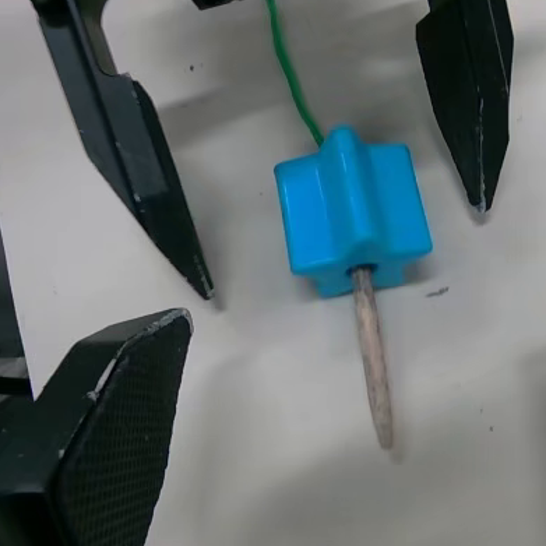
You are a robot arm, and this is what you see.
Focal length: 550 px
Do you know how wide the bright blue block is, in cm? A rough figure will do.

3 cm

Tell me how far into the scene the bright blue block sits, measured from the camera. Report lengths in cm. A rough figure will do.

12 cm

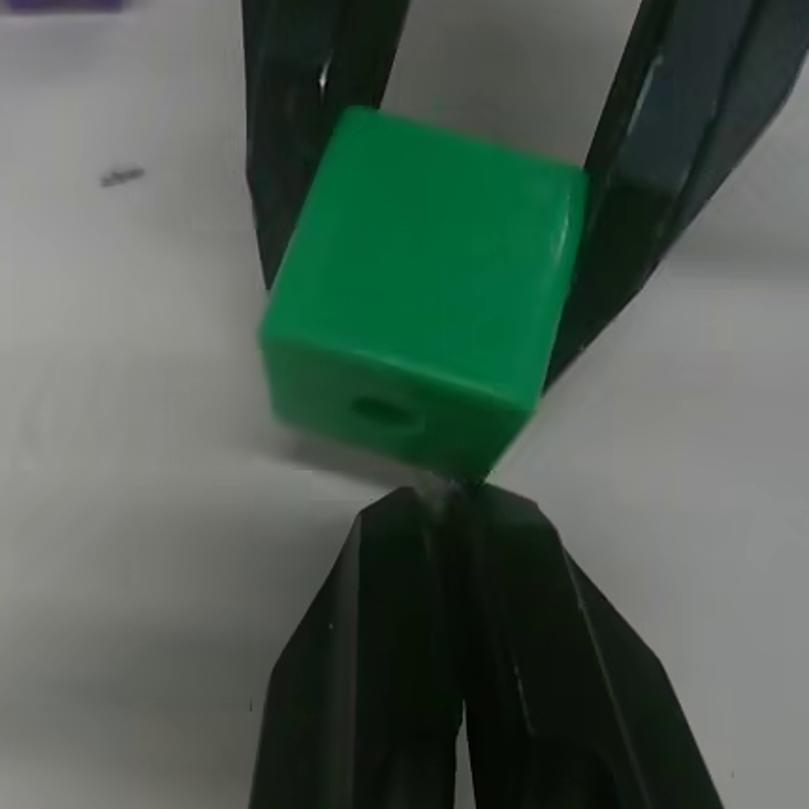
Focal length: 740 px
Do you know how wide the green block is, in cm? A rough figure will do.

3 cm

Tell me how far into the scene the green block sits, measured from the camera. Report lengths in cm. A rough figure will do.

7 cm

